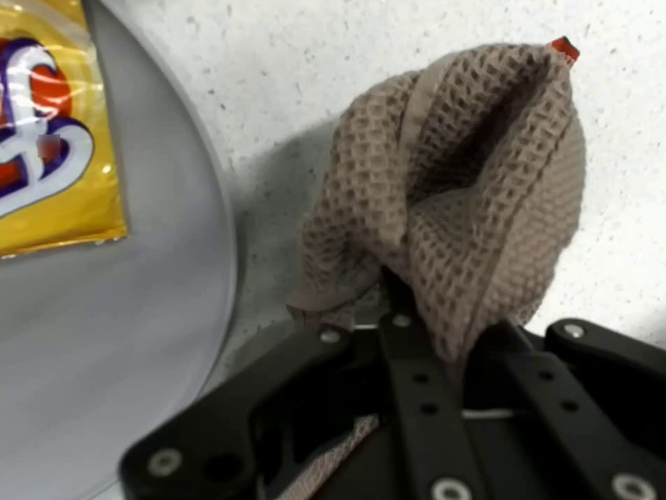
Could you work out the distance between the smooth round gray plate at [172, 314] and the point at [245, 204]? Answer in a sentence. The Euclidean distance from the smooth round gray plate at [172, 314] to the point at [245, 204] measures 6 cm.
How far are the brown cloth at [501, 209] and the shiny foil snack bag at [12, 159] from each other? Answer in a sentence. The Euclidean distance from the brown cloth at [501, 209] to the shiny foil snack bag at [12, 159] measures 14 cm.
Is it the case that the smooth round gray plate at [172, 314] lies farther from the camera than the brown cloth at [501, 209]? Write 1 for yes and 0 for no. 1
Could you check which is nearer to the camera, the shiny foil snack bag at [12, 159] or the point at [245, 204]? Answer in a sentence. Looking at the shiny foil snack bag at [12, 159] and the point at [245, 204], what sits nearer the lens is the shiny foil snack bag at [12, 159].
